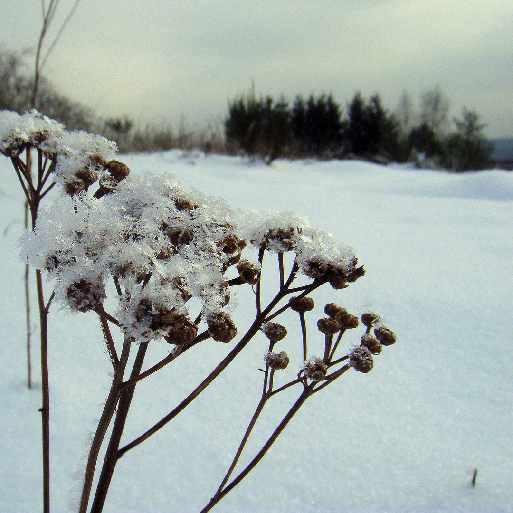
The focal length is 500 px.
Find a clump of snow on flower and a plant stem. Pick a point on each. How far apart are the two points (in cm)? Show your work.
Clump of snow on flower: at (139, 250), depth ≈ 12.6 cm
Plant stem: at (218, 368), depth ≈ 14.6 cm
Offset across the image ≈ 4.0 cm
Depth offset = 14.6 − 12.6 = 2.0 cm
Distance = √(offset across the image² + depth offset²) = √(4.0² + 2.0²) = 4.5 cm
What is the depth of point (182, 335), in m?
0.12
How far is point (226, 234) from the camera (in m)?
0.14
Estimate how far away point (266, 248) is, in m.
0.15
